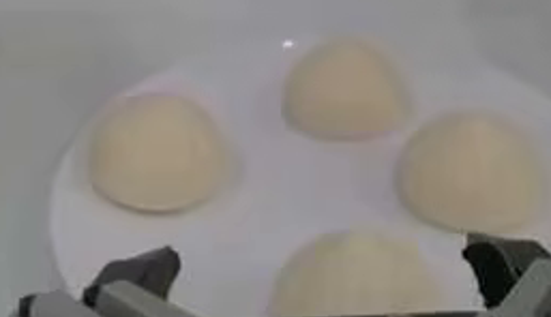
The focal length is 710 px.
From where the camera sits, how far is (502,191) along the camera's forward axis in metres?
0.384

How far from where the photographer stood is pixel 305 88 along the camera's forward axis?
1.616 feet

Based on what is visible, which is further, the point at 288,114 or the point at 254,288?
the point at 288,114

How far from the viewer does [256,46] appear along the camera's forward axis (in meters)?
0.540

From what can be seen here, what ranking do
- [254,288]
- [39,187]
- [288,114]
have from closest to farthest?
[254,288] → [39,187] → [288,114]

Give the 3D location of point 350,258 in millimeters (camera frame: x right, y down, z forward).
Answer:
(38, 49, 359)

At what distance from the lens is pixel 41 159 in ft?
1.492

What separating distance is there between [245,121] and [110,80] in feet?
0.402

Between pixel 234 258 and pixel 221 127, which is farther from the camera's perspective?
pixel 221 127

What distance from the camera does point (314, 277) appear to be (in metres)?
0.355

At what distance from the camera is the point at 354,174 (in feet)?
1.413

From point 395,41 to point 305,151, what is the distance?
0.174 metres

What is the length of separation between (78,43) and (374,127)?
269 millimetres

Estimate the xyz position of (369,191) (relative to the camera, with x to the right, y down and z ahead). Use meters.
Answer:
(0.055, 0.019, 0.417)

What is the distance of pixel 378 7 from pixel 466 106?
198 millimetres

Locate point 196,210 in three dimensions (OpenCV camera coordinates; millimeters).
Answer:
(-45, 29, 404)

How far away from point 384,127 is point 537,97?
103mm

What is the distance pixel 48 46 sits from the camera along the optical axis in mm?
583

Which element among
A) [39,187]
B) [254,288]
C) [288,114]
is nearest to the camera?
[254,288]

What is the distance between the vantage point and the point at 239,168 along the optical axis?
43.7 cm

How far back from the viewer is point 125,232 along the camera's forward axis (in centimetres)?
38.5

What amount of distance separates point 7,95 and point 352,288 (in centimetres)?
30.9
